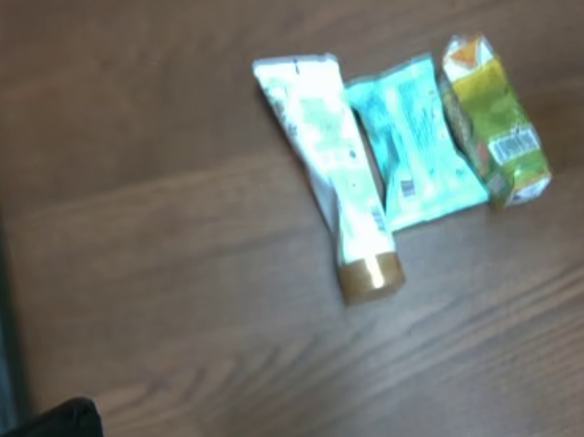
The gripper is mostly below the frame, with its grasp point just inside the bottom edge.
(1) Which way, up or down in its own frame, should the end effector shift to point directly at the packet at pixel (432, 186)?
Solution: Down.
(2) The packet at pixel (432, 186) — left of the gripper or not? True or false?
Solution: False.
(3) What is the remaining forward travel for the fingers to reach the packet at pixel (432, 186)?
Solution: 32.5 centimeters.
